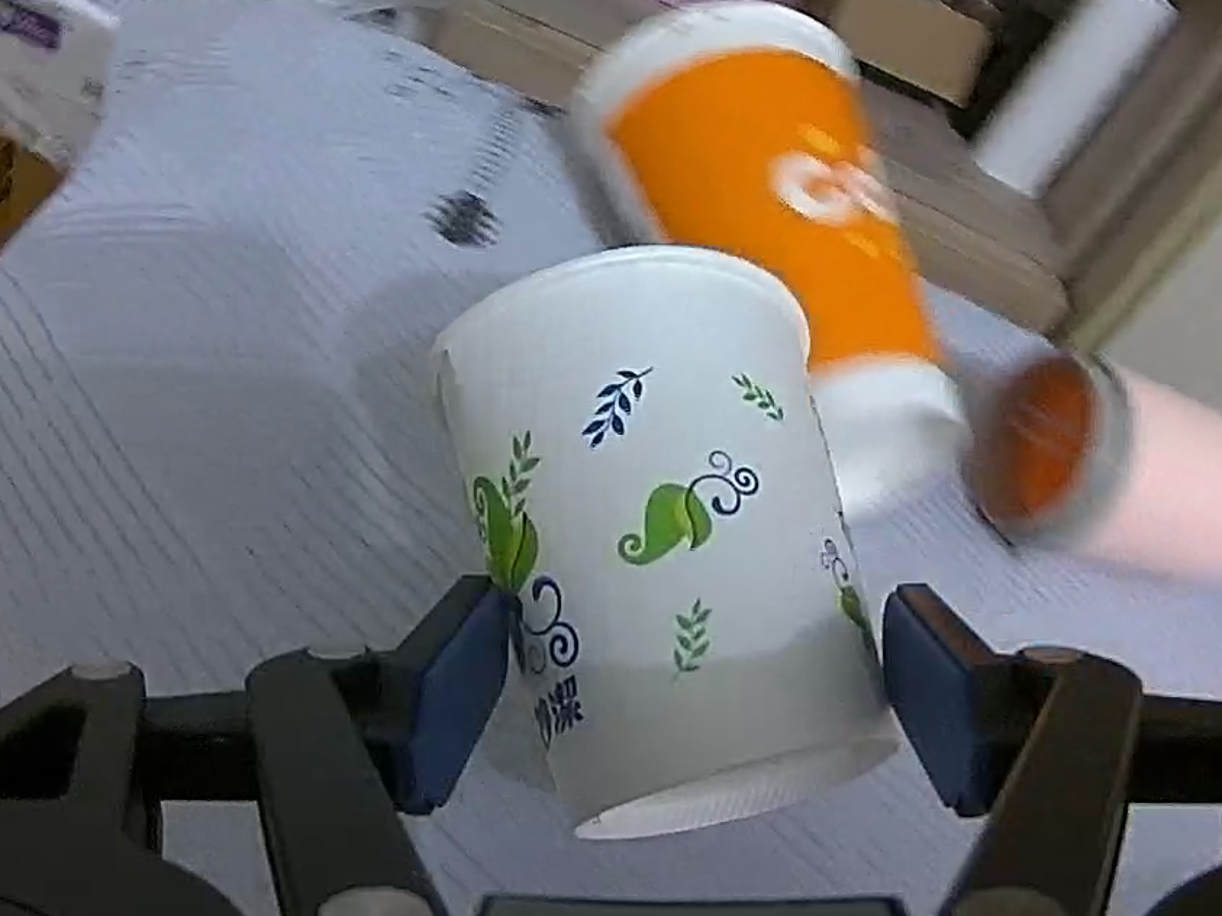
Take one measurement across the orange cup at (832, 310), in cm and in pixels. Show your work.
True size ≈ 15.3 cm
Endpoints: (668, 13), (925, 478)
Apparent size = √((925 - 668)² + (478 - 13)²) = 531 px
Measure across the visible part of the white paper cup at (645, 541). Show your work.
True size ≈ 5.0 cm
Endpoints: (493, 576), (836, 498)
Apparent size = √((836 - 493)² + (576 - 498)²) = 352 px
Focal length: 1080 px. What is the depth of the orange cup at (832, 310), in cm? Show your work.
Distance from the camera = focal length × true size / apparent size = 1080 × 15.3 / 531 = 31.1 cm
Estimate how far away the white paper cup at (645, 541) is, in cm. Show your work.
Distance from the camera = focal length × true size / apparent size = 1080 × 5.0 / 352 = 15.3 cm
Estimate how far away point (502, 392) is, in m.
0.154
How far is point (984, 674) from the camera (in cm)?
10.9
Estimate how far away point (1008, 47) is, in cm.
75.7
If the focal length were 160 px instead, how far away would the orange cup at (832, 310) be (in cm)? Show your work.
Distance from the camera = focal length × true size / apparent size = 160 × 15.3 / 531 = 4.6 cm
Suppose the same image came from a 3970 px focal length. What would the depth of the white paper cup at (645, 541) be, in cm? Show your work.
Distance from the camera = focal length × true size / apparent size = 3970 × 5.0 / 352 = 56.4 cm
